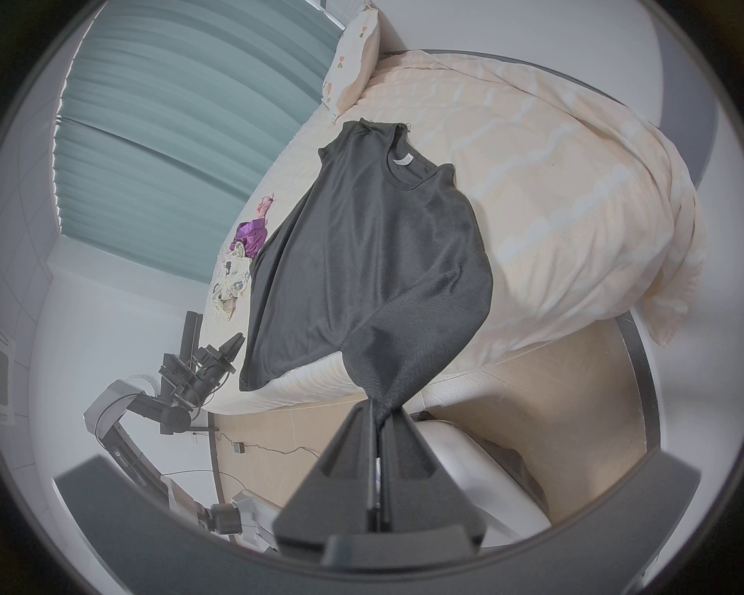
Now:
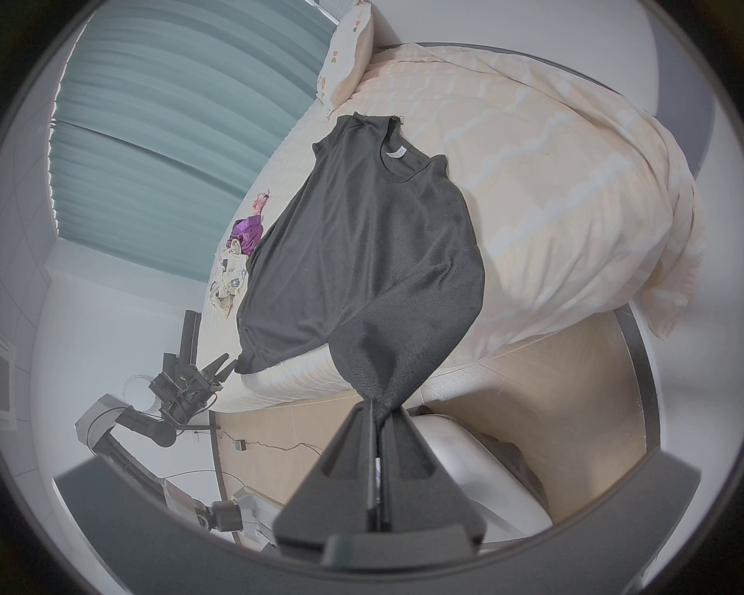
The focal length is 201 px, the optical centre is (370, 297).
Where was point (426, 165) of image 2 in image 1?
[433, 174]
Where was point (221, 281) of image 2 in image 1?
[224, 283]
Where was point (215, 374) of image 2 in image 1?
moved
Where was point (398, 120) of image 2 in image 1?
[404, 127]
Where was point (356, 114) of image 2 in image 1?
[362, 120]
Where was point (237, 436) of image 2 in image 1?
[236, 439]
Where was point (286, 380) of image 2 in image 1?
[289, 384]
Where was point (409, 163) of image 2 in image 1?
[416, 170]
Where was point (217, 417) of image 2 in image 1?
[216, 419]
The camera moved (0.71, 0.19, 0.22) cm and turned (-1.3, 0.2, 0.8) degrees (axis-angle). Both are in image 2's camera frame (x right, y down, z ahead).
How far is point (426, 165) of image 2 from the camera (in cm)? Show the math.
In image 1: (433, 174)
Lens distortion: too large to triangulate
Estimated depth: about 20.8 cm
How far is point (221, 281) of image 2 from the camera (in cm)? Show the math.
In image 1: (224, 283)
Lens distortion: too large to triangulate
Estimated depth: about 65.1 cm
